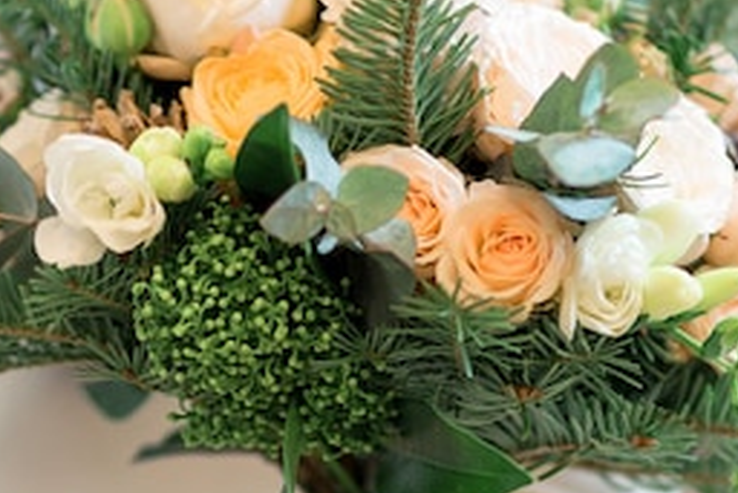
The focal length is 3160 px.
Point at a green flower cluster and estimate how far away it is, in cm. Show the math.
Position in the image: (258, 344)
Edges: (165, 258), (376, 448)
Size in the image = √((376 − 165)² + (448 − 258)²) = 284 px
Actual size ≈ 9.5 cm
Distance from the camera = focal length × actual size ÷ size in the image = 3160 × 9.5 ÷ 284 = 105.7 cm
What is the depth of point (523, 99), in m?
1.046
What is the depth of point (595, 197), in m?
1.045
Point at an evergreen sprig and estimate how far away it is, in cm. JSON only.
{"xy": [1, 324], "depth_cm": 109.6}
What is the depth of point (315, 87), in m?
1.068
